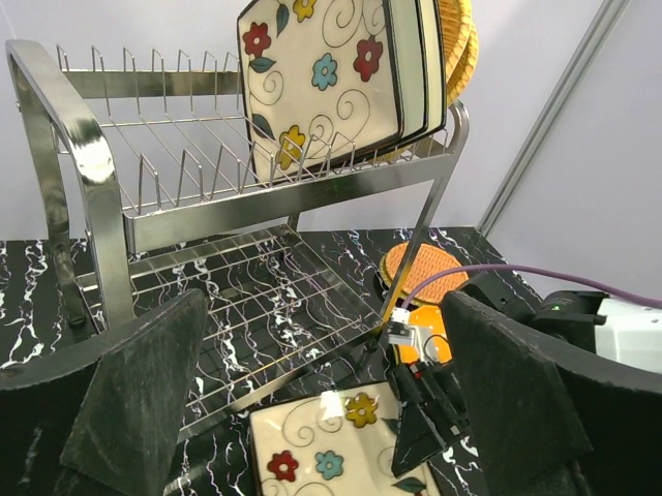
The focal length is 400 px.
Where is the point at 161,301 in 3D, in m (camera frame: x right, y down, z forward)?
(-0.281, 0.082, 0.663)

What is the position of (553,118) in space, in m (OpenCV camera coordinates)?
(0.496, -0.299, 0.894)

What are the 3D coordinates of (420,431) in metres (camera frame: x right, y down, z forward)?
(0.098, 0.201, 0.448)

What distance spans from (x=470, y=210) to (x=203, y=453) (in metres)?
0.84

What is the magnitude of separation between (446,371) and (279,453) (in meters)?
0.23

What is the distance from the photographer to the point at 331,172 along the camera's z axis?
0.41 m

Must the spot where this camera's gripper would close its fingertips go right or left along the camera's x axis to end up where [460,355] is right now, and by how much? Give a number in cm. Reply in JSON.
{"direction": "right", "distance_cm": 4.4}

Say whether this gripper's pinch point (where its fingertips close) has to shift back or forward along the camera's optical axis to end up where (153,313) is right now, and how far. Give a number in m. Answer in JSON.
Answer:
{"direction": "back", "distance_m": 0.033}

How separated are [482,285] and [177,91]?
1.349ft

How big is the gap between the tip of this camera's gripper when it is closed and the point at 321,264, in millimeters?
678

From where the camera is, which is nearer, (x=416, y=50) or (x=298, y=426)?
(x=416, y=50)

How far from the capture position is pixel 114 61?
0.56 metres

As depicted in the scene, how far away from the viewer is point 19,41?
0.970 feet

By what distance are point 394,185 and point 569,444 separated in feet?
1.18

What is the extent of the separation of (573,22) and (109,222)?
92.5cm

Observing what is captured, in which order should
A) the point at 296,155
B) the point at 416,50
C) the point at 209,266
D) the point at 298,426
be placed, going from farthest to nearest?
the point at 209,266, the point at 298,426, the point at 296,155, the point at 416,50

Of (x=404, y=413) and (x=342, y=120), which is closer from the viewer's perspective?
(x=342, y=120)

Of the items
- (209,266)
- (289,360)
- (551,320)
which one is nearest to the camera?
(551,320)

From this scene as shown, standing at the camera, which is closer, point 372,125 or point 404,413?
point 372,125

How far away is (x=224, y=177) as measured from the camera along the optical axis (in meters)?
0.76

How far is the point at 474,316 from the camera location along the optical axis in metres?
0.12

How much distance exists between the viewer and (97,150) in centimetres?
23.0

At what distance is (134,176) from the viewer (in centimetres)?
68.6

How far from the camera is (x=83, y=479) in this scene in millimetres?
75

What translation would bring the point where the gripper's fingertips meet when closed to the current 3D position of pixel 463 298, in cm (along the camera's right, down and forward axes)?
(4.6, -0.4, -1.4)

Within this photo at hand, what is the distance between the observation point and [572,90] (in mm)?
858

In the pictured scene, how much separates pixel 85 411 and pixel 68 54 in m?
0.63
